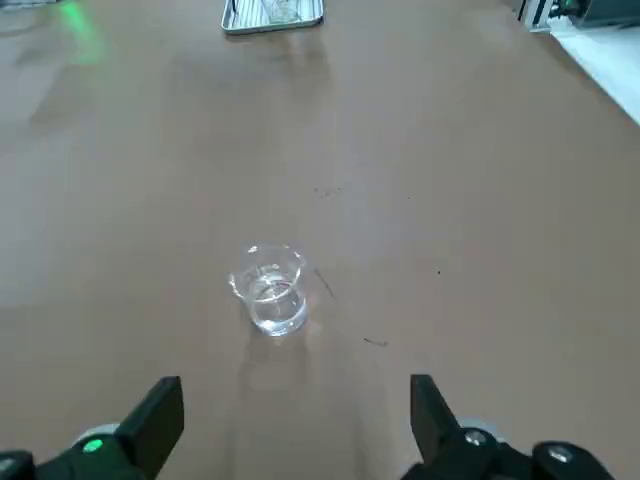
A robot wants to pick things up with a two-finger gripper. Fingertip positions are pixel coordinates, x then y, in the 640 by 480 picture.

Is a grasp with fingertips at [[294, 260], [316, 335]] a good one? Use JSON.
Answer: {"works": false, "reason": "slips"}

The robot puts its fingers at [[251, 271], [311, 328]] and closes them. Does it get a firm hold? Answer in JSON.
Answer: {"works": true}

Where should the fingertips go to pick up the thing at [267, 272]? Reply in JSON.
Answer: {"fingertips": [[241, 273], [315, 298]]}

